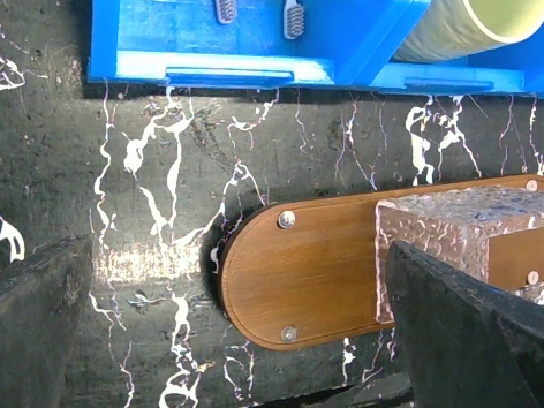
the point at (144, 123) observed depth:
31.2 cm.
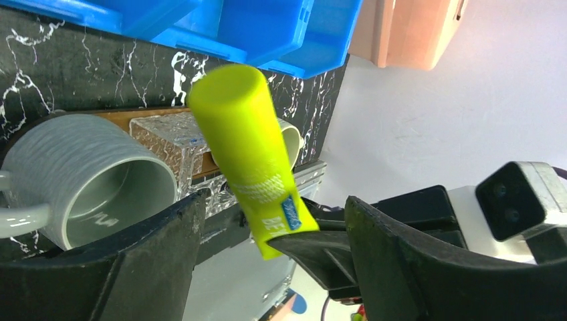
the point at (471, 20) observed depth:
63.5 cm.
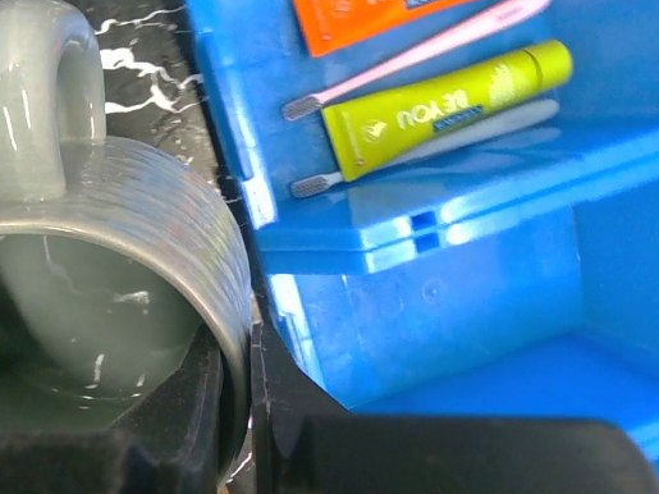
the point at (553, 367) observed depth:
39.3 cm.
